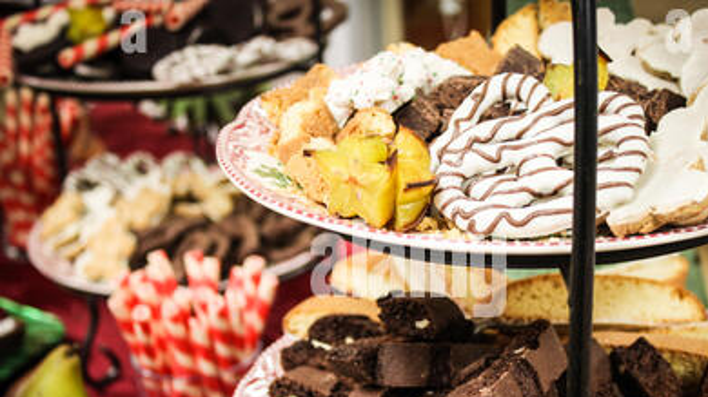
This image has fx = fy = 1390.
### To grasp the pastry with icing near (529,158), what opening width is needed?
3.6 in

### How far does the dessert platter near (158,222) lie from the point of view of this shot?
47.1 in

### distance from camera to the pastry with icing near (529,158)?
24.0 in

